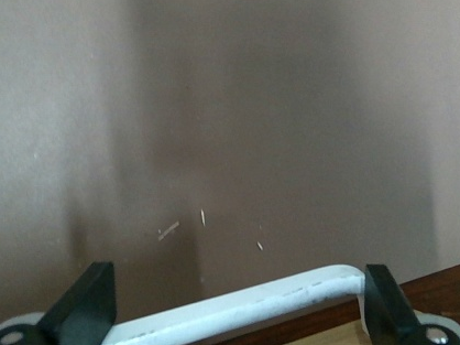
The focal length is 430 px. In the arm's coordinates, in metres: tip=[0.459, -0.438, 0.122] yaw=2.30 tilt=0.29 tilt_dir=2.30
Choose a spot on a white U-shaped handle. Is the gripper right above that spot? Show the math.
White U-shaped handle: pixel (242, 305)
Going straight down, the gripper lands at: (239, 275)
Gap right in the image ≈ -0.003 m
Gap up in the image ≈ -0.002 m
Image right, in the arm's axes = (cos(yaw), sin(yaw)) = (cos(2.30), sin(2.30)) = (-0.666, 0.746)
Image up, in the arm's axes = (-sin(yaw), cos(yaw)) = (-0.746, -0.666)
Move = gap right · image right + gap up · image up = -0.003 · (-0.666, 0.746) + (-0.002) · (-0.746, -0.666) = (0.003, -0.001) m
New position = tip + move = (0.459, -0.438) + (0.003, -0.001) = (0.462, -0.439) m
Length of the move = √(0.003² + (-0.001)²) = 0.003 m
Lined up (within 0.02 m)? 0.003 < 0.02, so yes
